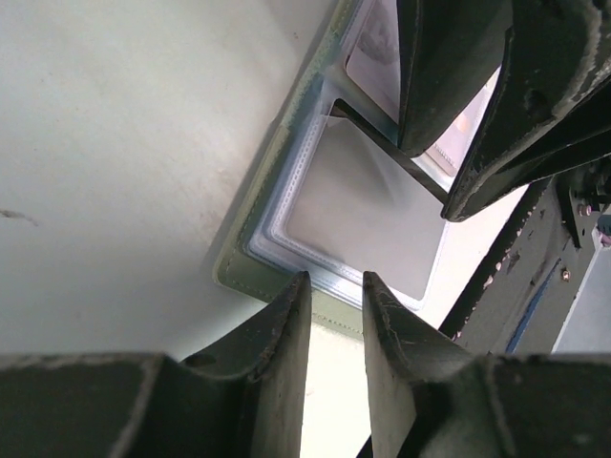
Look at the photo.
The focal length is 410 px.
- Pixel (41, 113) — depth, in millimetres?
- about 106 mm
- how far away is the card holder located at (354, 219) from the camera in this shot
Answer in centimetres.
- about 16.2 cm
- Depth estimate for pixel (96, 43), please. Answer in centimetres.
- about 11.2 cm
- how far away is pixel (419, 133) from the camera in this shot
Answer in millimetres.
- about 163 mm
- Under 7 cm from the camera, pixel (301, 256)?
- no
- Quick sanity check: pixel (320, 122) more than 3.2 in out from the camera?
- yes
